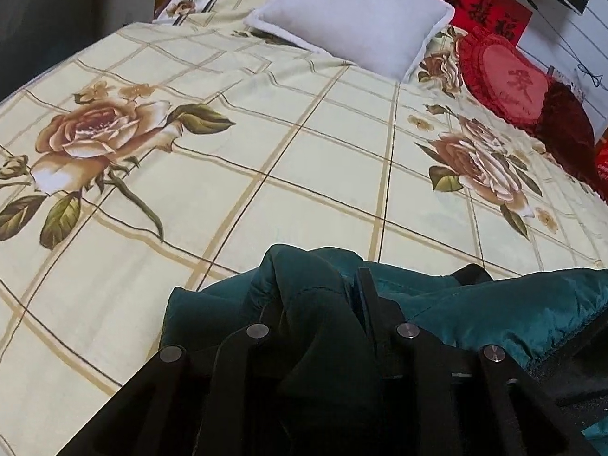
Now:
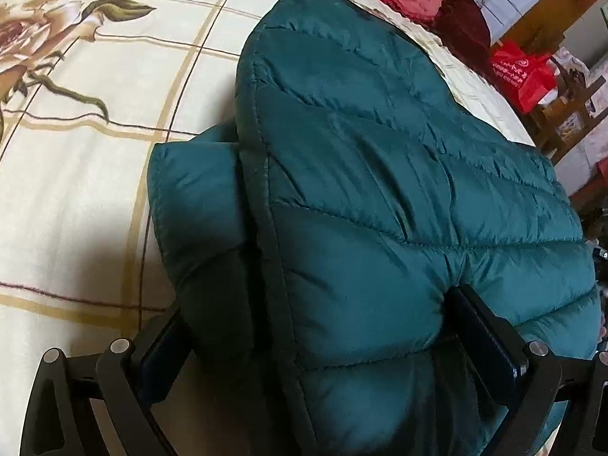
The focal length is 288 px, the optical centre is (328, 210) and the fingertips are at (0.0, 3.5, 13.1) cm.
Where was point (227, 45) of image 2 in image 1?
[293, 174]
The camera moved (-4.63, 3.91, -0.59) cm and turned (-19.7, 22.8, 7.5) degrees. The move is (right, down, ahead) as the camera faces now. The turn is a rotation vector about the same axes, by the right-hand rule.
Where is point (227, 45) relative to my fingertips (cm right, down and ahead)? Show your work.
Same point in image 1: (293, 174)
Lens distortion: too large to triangulate
Depth by eye ≈ 20.4 cm
Right of the camera ≈ -8.6 cm
Down from the camera ≈ -14.1 cm
Offset = (right, down, depth) - fingertips = (-8.6, -14.1, 20.4) - (0.0, 3.5, 13.1) = (-8.6, -17.6, 7.3) cm
Is that point where the fingertips would close? no
